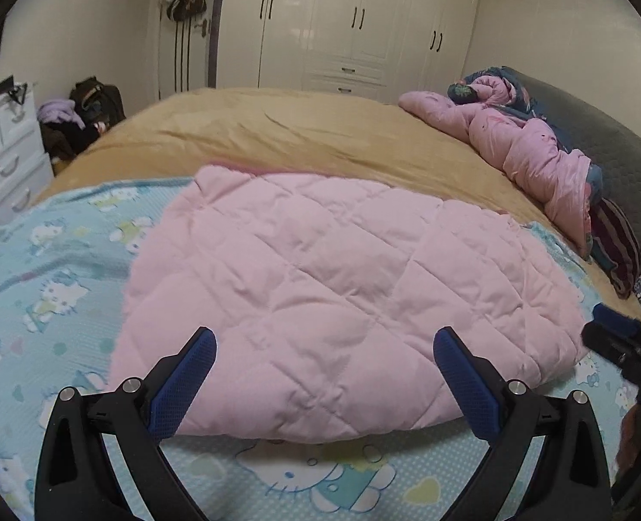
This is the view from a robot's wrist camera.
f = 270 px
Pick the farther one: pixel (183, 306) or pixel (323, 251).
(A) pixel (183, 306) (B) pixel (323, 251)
B

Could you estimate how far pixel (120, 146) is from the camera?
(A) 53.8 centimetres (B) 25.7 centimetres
A

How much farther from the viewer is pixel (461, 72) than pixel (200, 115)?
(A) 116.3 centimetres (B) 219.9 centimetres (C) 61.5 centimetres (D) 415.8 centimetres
A

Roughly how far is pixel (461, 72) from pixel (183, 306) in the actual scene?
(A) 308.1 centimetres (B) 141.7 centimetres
A

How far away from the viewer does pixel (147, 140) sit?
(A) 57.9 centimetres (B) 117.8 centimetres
A

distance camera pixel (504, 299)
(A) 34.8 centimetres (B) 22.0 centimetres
B

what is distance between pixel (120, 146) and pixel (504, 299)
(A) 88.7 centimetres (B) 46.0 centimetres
A

